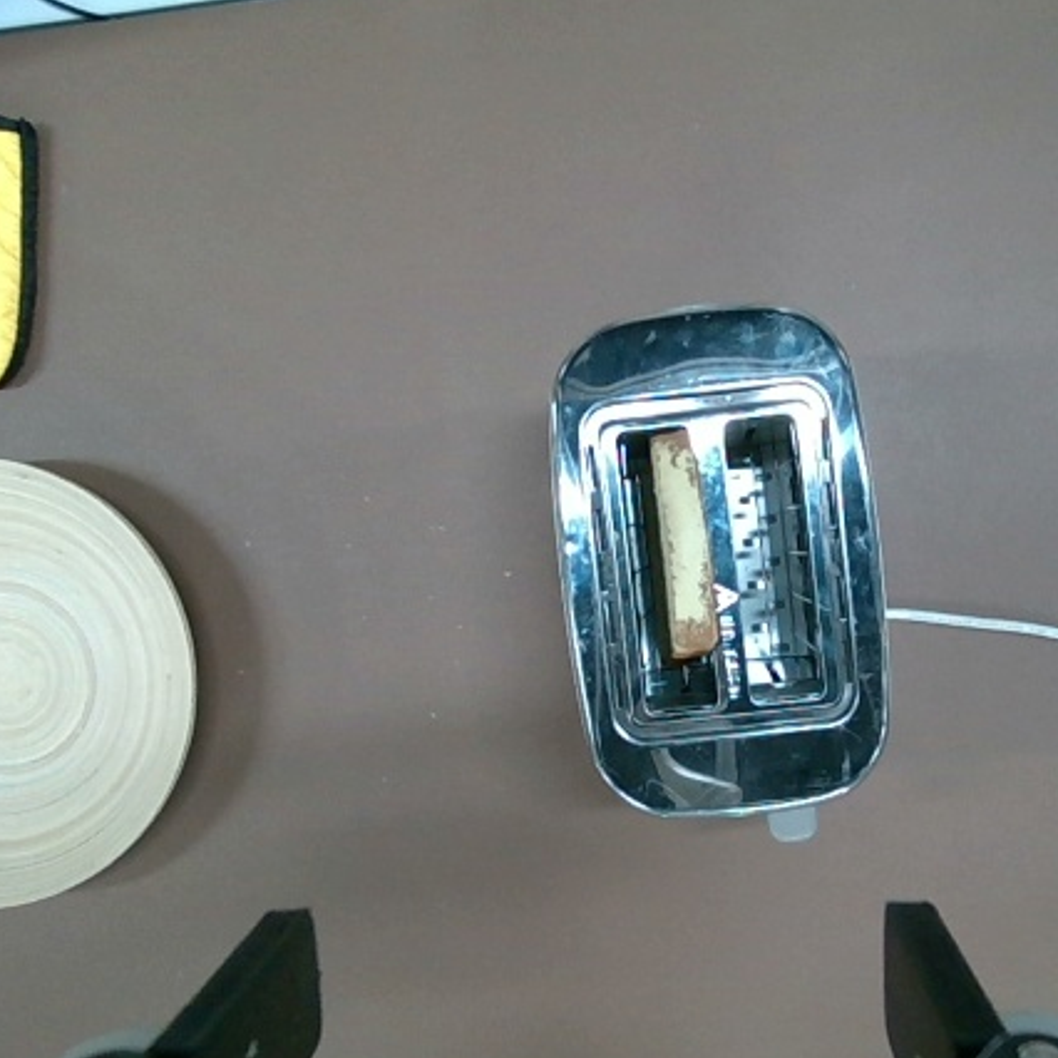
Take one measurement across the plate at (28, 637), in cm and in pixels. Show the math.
Real span ≈ 29.1 cm
Edges: (31, 468), (31, 900)
Apparent span = 900 - 468 = 432 px
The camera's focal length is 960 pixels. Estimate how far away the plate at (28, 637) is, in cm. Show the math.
Depth = focal length * real span / apparent span = 960 * 29.1 / 432 = 64.7 cm
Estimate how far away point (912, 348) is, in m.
0.637
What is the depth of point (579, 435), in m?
0.467
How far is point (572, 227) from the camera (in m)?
0.643
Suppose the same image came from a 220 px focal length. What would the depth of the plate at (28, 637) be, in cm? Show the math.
Depth = focal length * real span / apparent span = 220 * 29.1 / 432 = 14.8 cm
